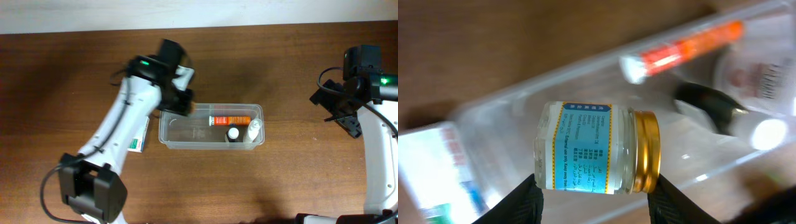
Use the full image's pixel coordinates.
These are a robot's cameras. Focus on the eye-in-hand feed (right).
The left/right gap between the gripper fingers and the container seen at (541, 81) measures 65mm to the left.
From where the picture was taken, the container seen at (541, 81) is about 232mm away.
